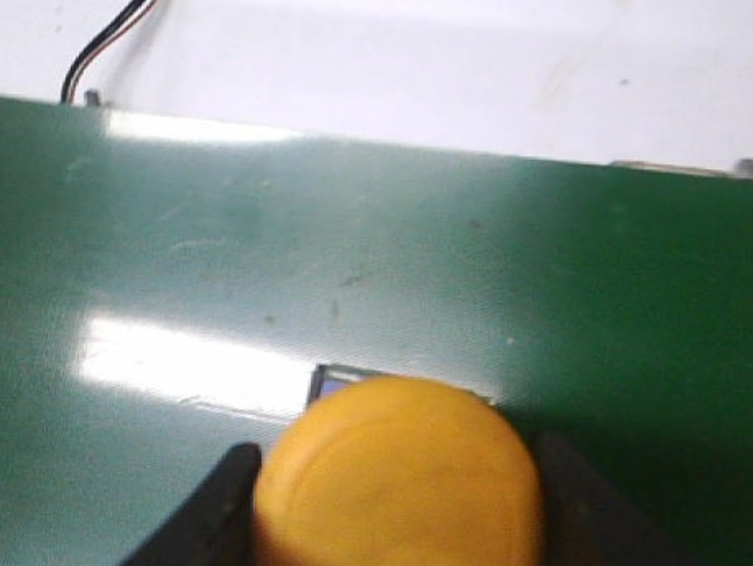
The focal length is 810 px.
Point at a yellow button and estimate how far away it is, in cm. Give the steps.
Location: (398, 497)
Opposite edges: (255, 529), (541, 529)
Apparent size = 541 - 255 = 286 px
Real size ~ 3.4 cm
Distance from the camera = focal length * real size / apparent size = 810 * 3.4 / 286 = 9.6 cm
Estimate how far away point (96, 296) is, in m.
0.242
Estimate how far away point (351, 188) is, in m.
0.238
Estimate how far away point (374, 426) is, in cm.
9.7
